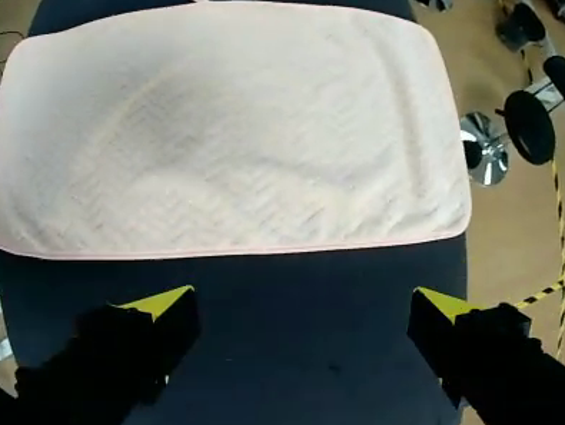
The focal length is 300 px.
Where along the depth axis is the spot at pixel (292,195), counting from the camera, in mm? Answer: Maybe 334 millimeters.
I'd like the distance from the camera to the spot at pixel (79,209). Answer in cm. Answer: 31.7 centimeters, roughly.
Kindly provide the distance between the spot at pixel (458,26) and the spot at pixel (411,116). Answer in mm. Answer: Close to 1579 millimeters.
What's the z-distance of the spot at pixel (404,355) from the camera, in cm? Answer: 33.1 centimeters.
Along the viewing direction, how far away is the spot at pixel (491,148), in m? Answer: 1.171 meters from the camera.
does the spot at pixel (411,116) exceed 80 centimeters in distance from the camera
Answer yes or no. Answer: No
